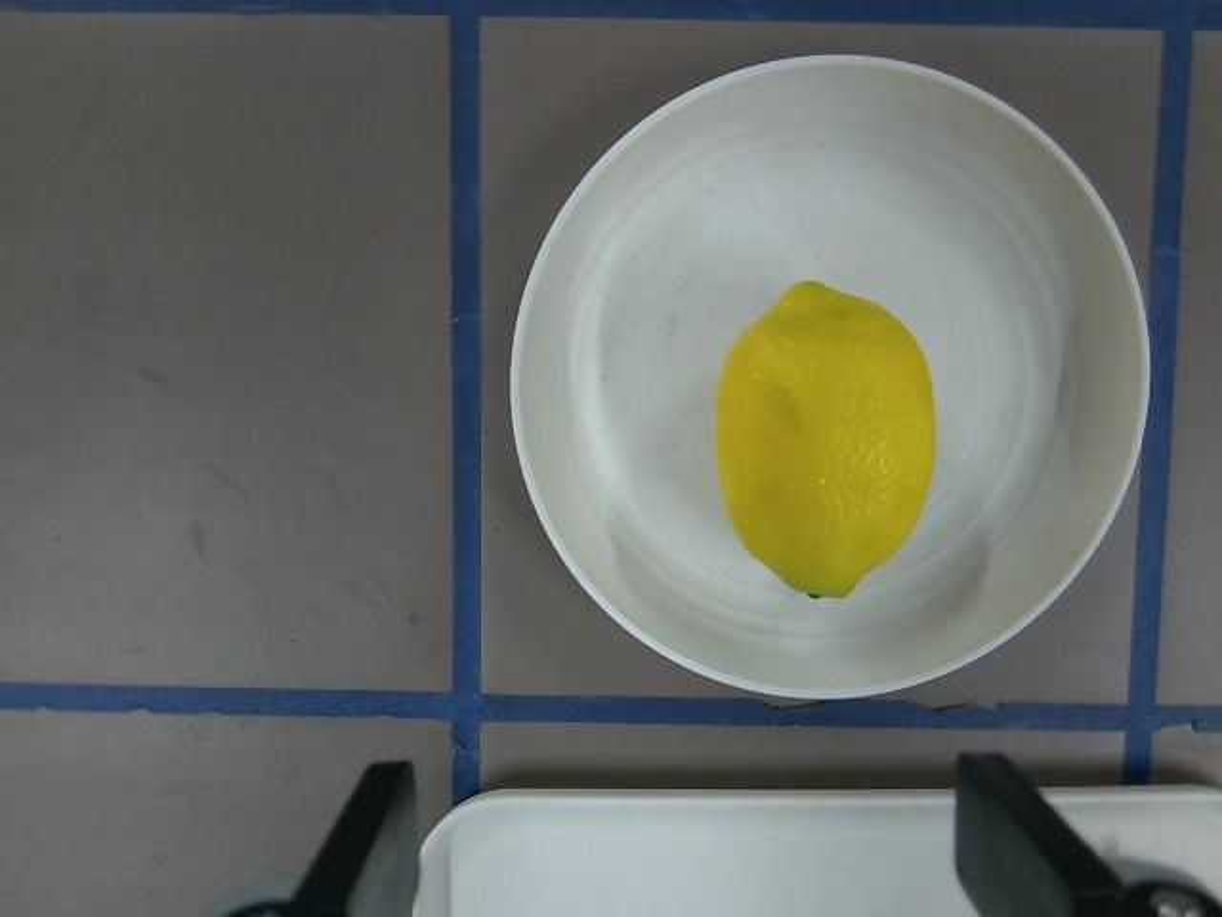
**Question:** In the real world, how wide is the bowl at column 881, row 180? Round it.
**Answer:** ~8 inches

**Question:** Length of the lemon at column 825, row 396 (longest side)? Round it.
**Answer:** ~4 inches

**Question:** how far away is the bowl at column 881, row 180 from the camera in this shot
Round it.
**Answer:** ~11 inches

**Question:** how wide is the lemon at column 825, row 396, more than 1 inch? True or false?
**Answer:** true

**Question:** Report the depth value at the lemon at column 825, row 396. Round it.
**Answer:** ~9 inches

